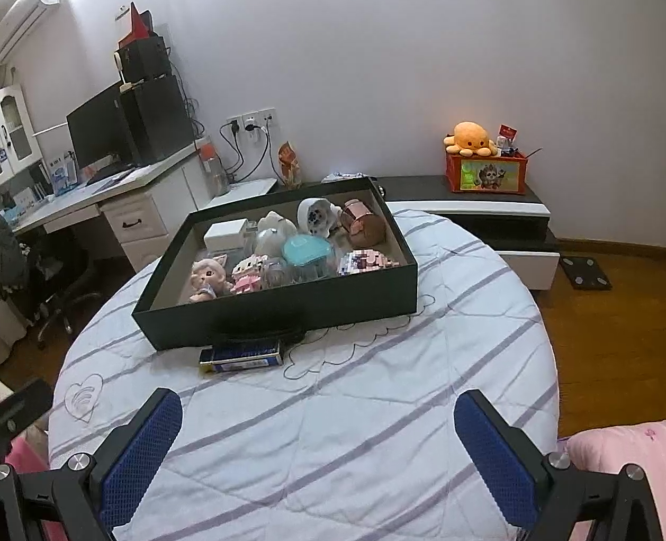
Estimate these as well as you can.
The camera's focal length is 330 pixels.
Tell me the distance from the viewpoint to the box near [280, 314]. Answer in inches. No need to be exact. The box near [280, 314] sits about 11 inches away.
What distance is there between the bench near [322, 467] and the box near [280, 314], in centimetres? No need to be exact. I get 14 centimetres.
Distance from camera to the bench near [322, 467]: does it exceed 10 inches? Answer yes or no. no
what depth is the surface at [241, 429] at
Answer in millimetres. 225 millimetres.
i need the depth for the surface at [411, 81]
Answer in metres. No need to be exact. It's 1.19 metres away.
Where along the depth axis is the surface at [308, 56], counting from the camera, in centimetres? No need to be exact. It's about 118 centimetres away.
